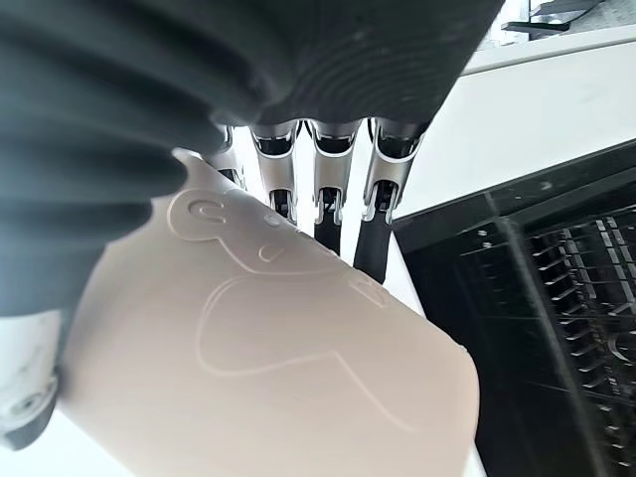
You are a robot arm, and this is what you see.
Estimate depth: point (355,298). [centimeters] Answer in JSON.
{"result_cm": 9.7}
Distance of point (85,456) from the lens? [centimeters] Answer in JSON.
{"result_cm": 6.4}
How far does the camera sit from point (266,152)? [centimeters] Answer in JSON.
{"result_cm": 10.8}
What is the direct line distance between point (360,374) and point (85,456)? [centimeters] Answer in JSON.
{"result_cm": 6.5}
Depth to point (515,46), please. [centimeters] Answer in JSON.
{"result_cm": 32.2}
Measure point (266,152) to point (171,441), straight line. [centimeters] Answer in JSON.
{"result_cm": 8.7}
